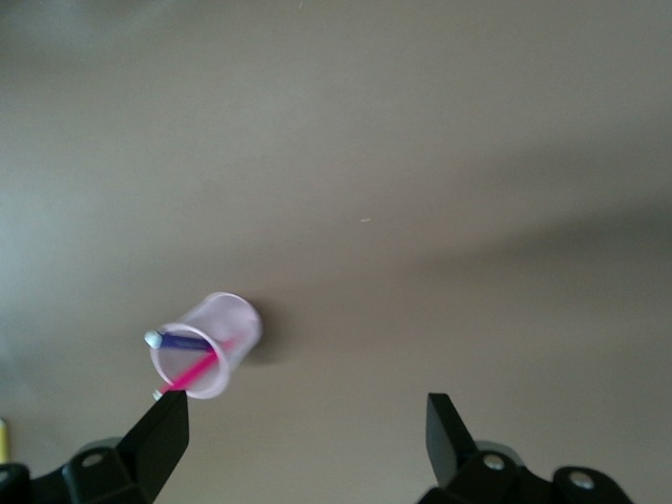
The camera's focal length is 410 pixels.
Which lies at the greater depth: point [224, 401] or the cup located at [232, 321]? point [224, 401]
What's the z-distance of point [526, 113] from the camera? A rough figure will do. 38 cm
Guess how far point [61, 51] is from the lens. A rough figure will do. 47 cm
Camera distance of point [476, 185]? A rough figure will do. 41 cm
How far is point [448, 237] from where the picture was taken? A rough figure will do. 43 cm
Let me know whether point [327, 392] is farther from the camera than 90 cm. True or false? false
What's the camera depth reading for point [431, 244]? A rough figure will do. 44 cm
